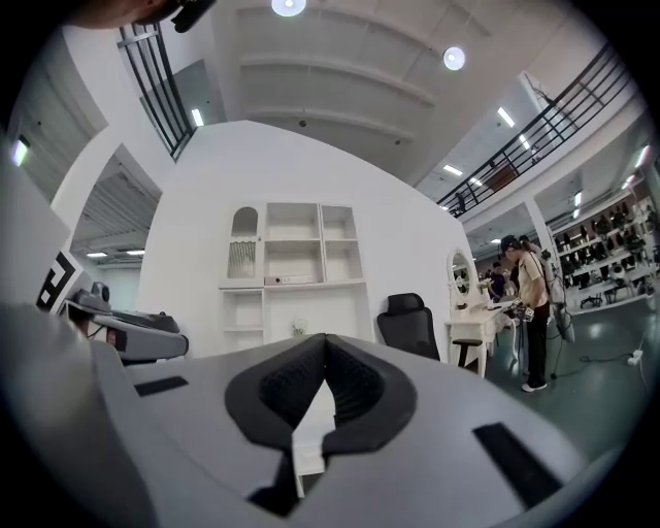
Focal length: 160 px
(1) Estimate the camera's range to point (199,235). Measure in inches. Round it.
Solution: 44
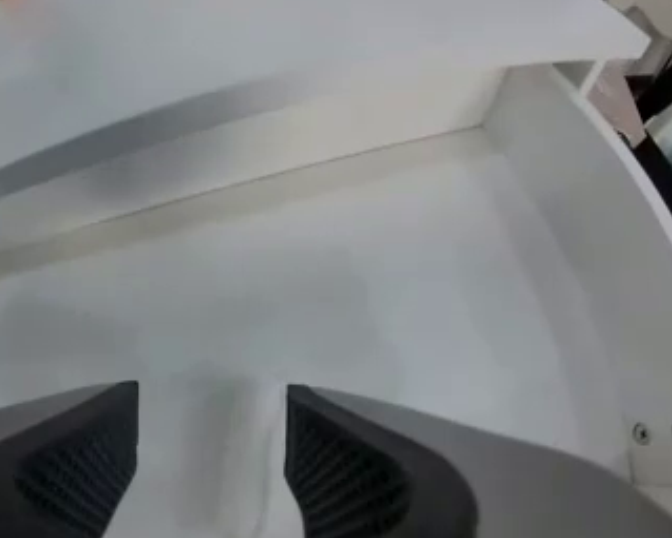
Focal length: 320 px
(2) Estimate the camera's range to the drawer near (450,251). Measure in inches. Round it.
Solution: 8
